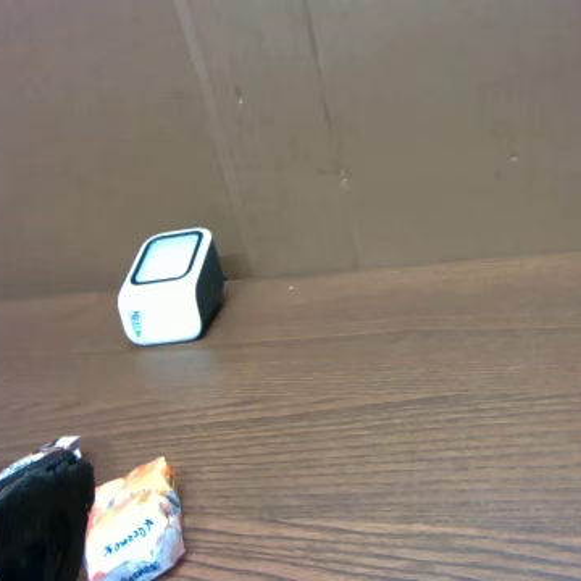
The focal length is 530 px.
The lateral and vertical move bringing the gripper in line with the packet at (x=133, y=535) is one hundred thirty millimetres to the left and one hundred seventy-nine millimetres down.
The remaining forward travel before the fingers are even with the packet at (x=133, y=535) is one hundred thirty-eight millimetres.
